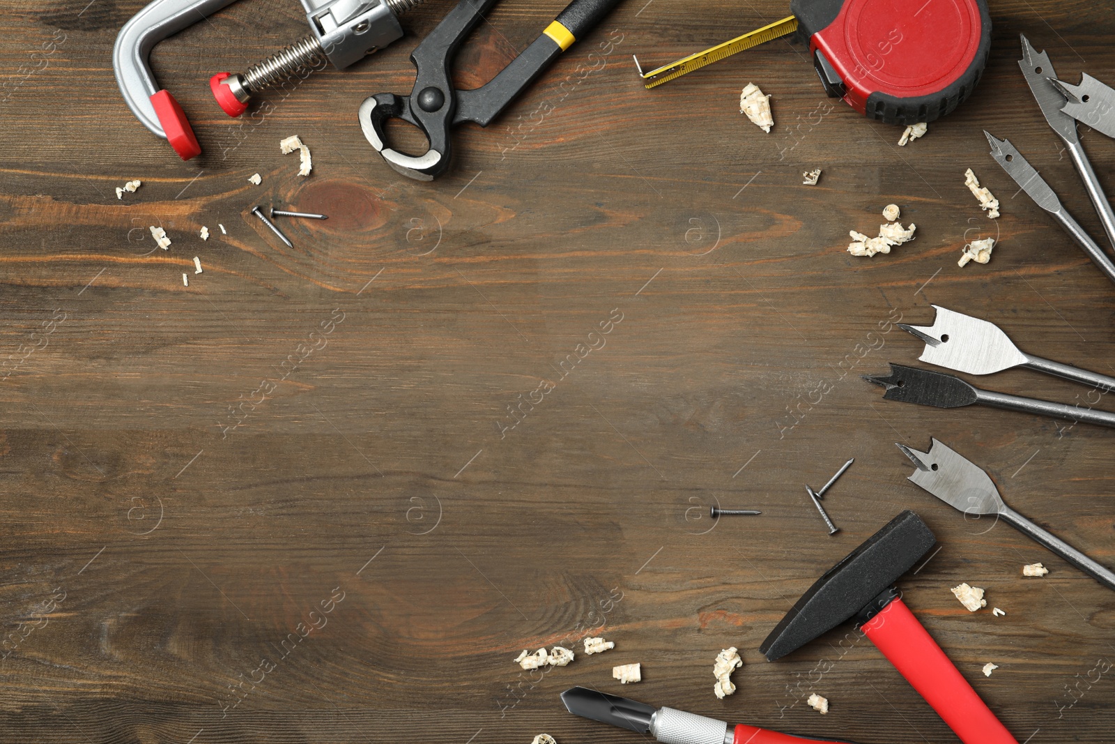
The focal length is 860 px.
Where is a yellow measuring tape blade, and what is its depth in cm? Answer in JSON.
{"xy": [720, 51], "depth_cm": 42.2}
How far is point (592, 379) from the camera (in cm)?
42.6
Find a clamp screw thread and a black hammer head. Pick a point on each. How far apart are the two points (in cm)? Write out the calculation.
Clamp screw thread: pixel (283, 63), depth ≈ 41.8 cm
Black hammer head: pixel (851, 585), depth ≈ 39.5 cm
Gap in the image plane ≈ 36.6 cm
Depth gap = 41.8 − 39.5 = 2.3 cm
Total distance = √(gap in the image plane² + depth gap²) = √(36.6² + 2.3²) = 36.7 cm
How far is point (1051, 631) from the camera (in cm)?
41.1
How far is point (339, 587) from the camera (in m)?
0.43
